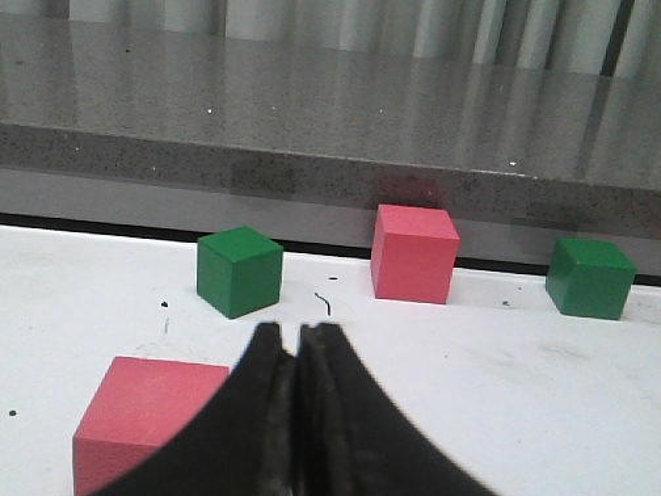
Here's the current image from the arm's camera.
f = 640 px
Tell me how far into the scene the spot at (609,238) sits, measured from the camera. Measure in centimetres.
59.4 cm.

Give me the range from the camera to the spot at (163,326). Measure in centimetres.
46.6 cm.

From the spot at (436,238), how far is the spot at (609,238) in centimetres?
18.7 cm.

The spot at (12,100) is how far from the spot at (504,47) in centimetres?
87.3 cm.

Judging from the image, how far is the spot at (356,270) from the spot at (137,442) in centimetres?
32.3 cm.

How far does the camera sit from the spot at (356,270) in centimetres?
57.6 cm.

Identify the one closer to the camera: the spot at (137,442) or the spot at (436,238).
The spot at (137,442).

